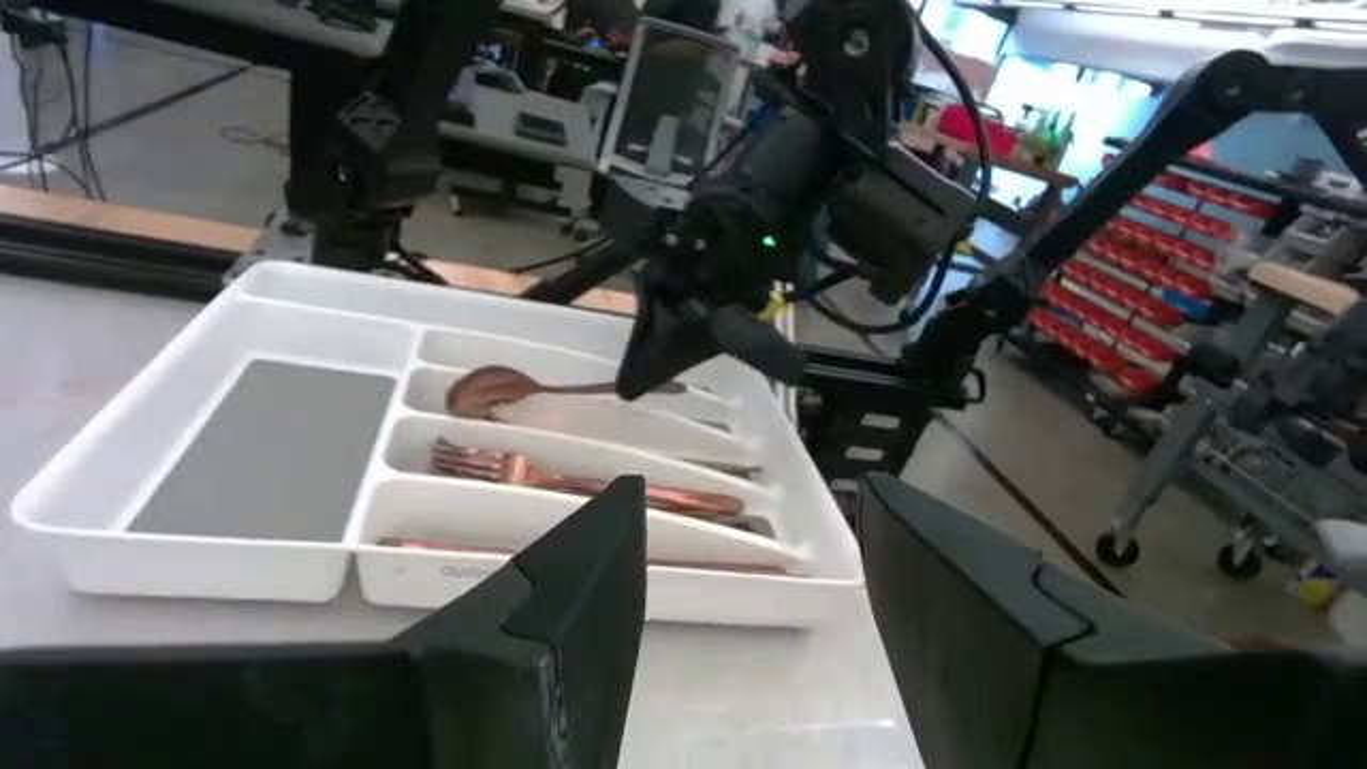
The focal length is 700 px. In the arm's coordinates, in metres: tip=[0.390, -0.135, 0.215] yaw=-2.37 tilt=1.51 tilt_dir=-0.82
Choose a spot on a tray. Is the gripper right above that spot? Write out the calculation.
Tray: at (259, 462)
Spot straight below the gripper: below the picture
Offset right in the picture ≈ -0.211 m
Offset up in the picture ≈ 0.247 m
Picture right, in the arm's axes = (cos(yaw), sin(yaw)) = (cos(-2.37), sin(-2.37)) = (-0.717, -0.697)
Picture up, in the arm's axes = (-sin(yaw), cos(yaw)) = (0.697, -0.717)
Move = offset right × picture right + offset up × picture up = -0.211 × (-0.717, -0.697) + 0.247 × (0.697, -0.717) = (0.323, -0.030) m
Goal = tip + move = (0.390, -0.135) + (0.323, -0.030) = (0.713, -0.165) m
Distance to move = √(0.323² + (-0.030)²) = 0.324 m
Lined up (within 0.02 m)? 0.324 ≥ 0.02, so no
